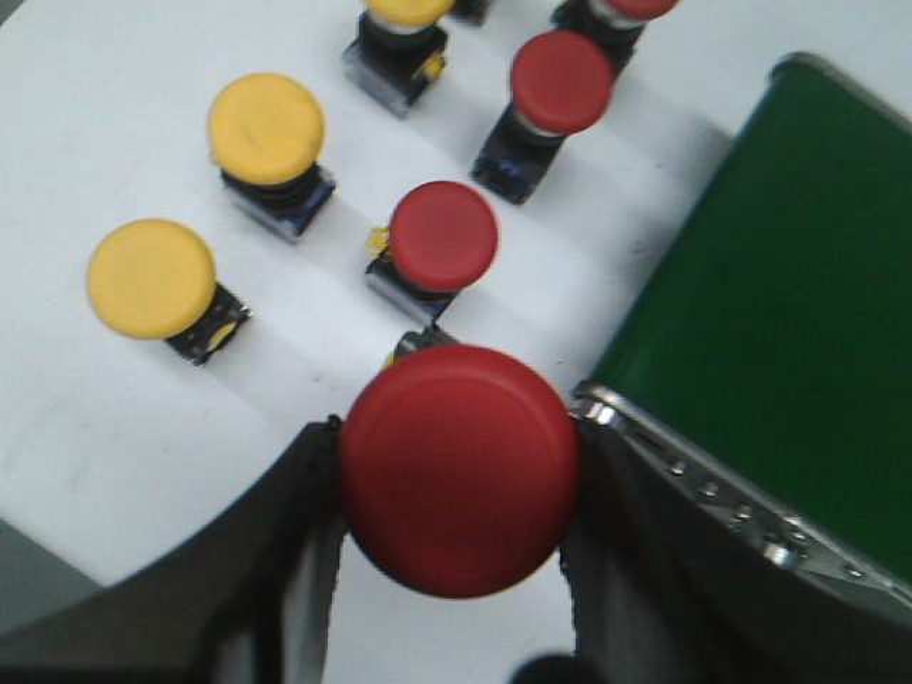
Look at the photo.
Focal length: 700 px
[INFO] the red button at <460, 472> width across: 3.8 centimeters.
